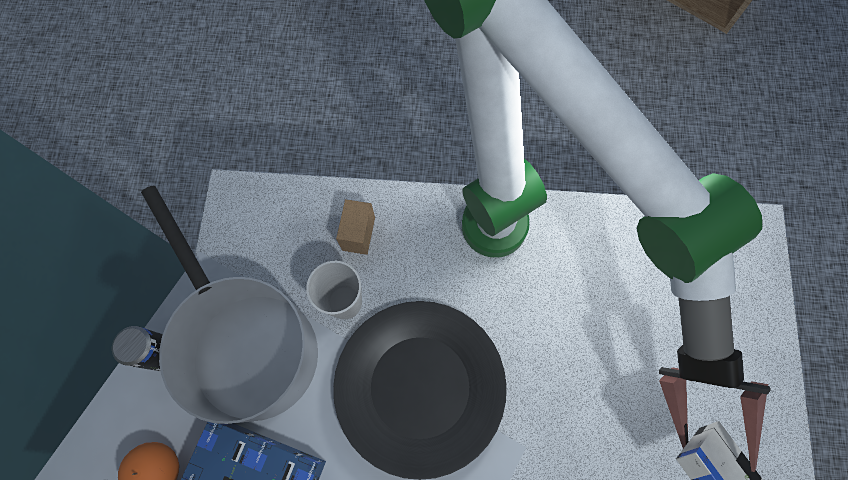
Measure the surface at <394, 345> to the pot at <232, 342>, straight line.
approx. 25.4cm
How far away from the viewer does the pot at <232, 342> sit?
approx. 91.2cm
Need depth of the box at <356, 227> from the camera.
approx. 90.1cm
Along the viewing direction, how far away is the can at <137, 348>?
approx. 78.2cm
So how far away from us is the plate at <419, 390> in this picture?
approx. 88.7cm
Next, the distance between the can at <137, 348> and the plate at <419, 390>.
approx. 40.1cm
